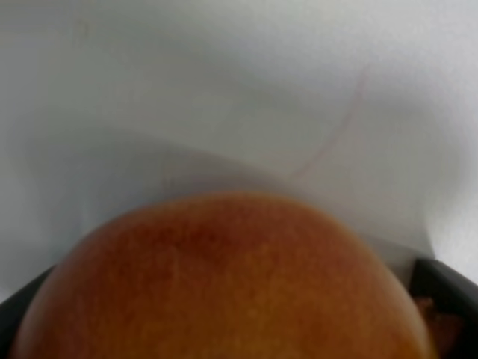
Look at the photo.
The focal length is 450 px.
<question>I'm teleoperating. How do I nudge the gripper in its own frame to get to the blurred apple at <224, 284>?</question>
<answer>0.7 centimeters left; 2.7 centimeters up; 3.2 centimeters back</answer>
